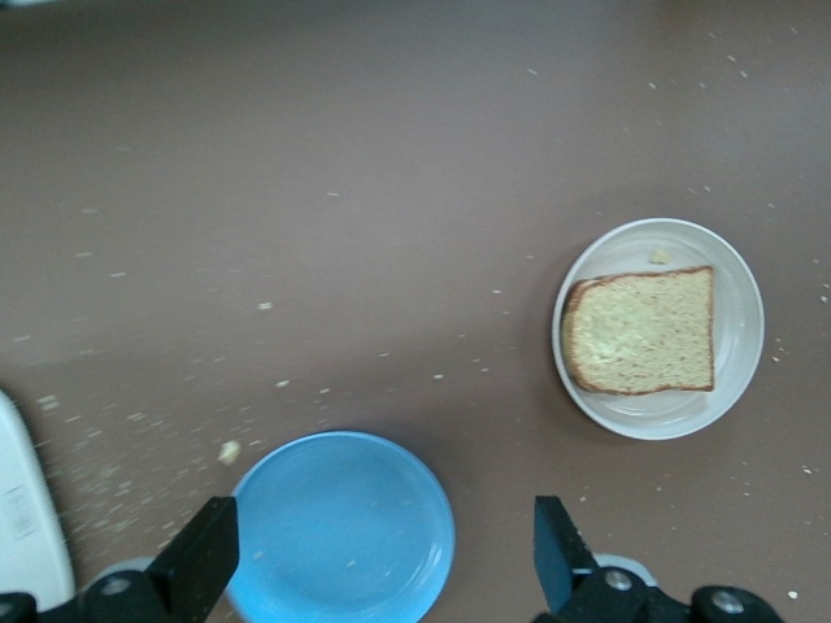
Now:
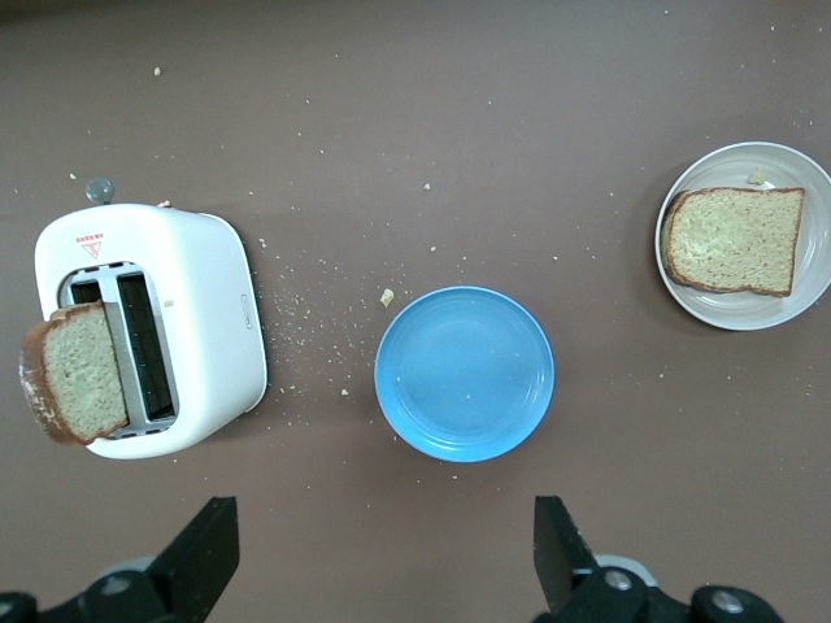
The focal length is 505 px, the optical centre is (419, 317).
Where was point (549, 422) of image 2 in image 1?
[457, 576]
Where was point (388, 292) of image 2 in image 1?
[231, 445]
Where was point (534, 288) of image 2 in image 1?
[417, 417]
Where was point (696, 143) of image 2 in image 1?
[587, 221]
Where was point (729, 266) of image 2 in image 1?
[642, 366]
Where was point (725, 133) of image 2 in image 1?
[618, 206]
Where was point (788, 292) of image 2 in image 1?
[711, 386]
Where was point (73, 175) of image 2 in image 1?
out of view
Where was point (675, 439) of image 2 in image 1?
hidden
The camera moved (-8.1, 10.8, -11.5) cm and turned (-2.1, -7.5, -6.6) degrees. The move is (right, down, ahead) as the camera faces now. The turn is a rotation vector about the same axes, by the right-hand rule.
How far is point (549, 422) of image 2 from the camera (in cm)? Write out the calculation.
Match in image 1: (457, 576)
Lens distortion: small
Without the rotation = (457, 576) rotated by (2.1, 7.5, 6.6) degrees = (494, 563)
Parallax in y = 563 - 422 = 141 px
Pixels from centre = 563 - 317 = 246 px
Depth = (focal length × move down - pixels from centre × move ahead) / parallax = (505 × 10.8 - 246 × (-11.5)) / 141 = (5454 - (-2829)) / 141 = 8283 / 141 = 58.7 cm
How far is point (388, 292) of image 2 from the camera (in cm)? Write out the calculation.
Match in image 1: (231, 445)
Lens distortion: small
Without the rotation = (231, 445) rotated by (2.1, 7.5, 6.6) degrees = (293, 403)
Parallax in y = 403 - 292 = 111 px
Pixels from centre = 403 - 317 = 86 px
Depth = (focal length × move down - pixels from centre × move ahead) / parallax = (505 × 10.8 - 86 × (-11.5)) / 111 = (5454 - (-989)) / 111 = 6443 / 111 = 58.0 cm
